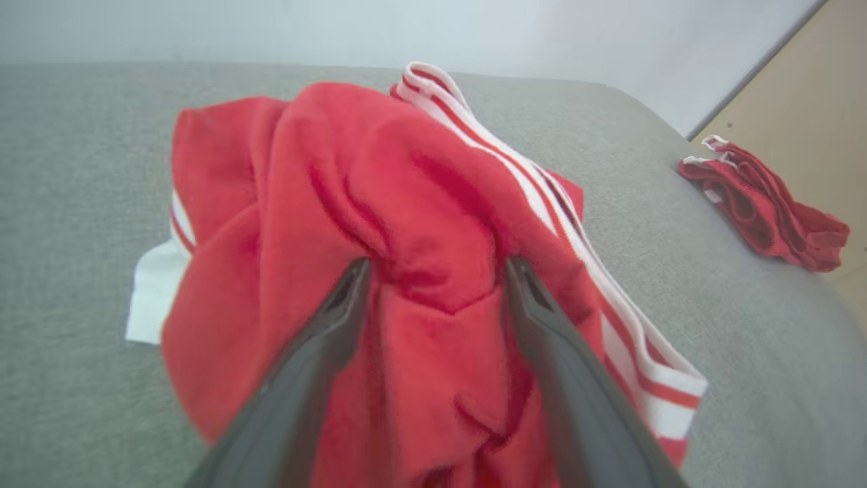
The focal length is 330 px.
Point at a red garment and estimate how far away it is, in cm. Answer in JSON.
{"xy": [793, 232], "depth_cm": 28.4}
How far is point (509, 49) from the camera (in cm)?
54.4
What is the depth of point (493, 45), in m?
0.526
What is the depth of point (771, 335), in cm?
25.9
